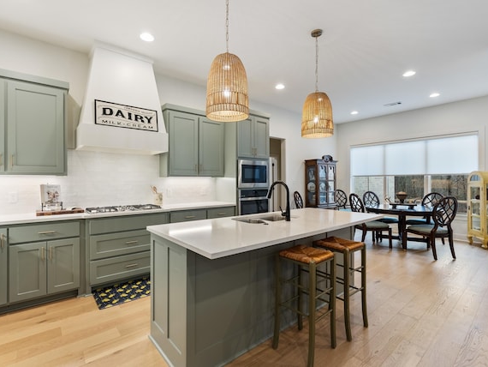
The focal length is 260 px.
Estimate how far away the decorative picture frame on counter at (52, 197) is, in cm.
295.1
